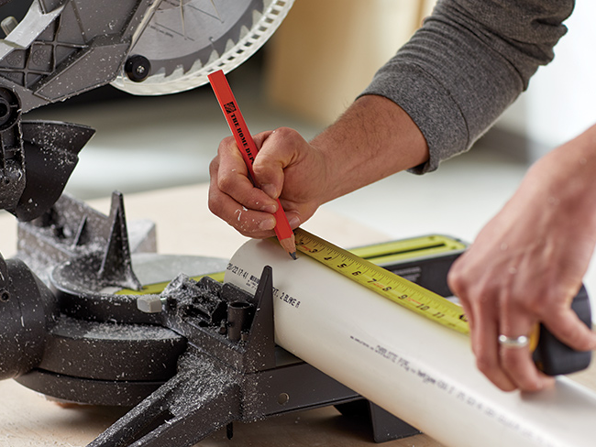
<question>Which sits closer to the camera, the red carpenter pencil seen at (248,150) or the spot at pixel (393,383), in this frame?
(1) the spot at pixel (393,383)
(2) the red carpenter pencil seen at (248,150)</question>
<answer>(1) the spot at pixel (393,383)</answer>
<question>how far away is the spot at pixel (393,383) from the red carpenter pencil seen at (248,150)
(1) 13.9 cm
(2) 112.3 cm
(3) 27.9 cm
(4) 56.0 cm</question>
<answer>(3) 27.9 cm</answer>
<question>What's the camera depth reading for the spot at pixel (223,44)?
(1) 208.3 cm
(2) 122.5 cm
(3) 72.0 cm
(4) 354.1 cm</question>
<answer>(2) 122.5 cm</answer>
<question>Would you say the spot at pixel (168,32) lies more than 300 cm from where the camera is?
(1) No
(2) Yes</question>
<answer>(1) No</answer>
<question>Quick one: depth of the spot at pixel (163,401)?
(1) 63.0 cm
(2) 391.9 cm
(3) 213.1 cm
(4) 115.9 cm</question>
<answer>(4) 115.9 cm</answer>
